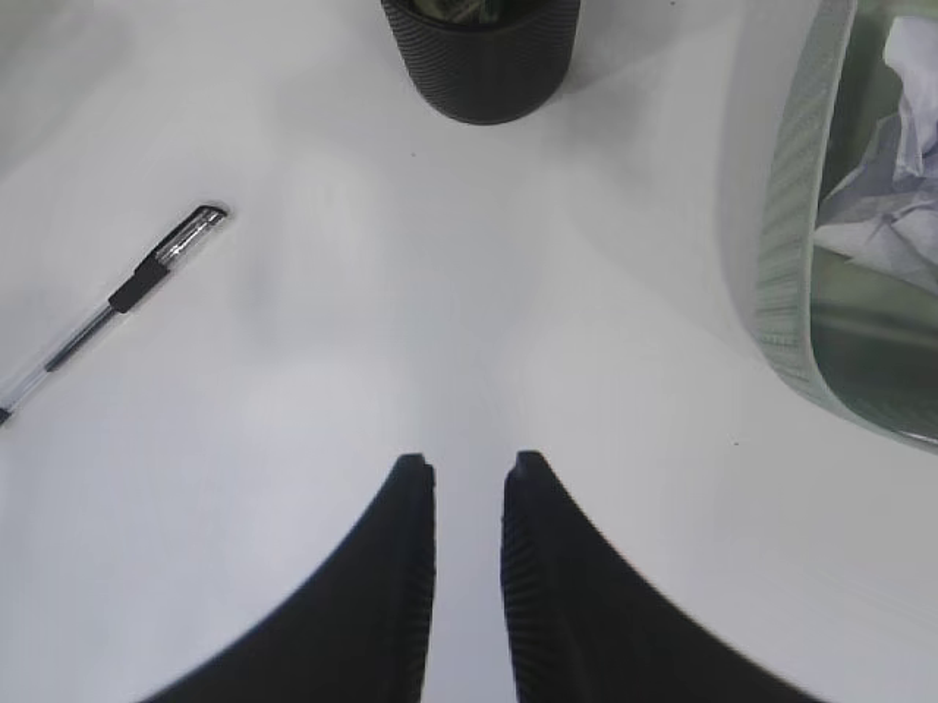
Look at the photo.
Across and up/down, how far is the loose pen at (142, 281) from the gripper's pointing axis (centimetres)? 14.7 centimetres left / 5.0 centimetres down.
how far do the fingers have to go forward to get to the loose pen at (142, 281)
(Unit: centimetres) 22.3 centimetres.
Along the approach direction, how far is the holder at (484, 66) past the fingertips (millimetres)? 182 millimetres.
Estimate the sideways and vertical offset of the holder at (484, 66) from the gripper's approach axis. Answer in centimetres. 1.1 centimetres right / 5.0 centimetres up.
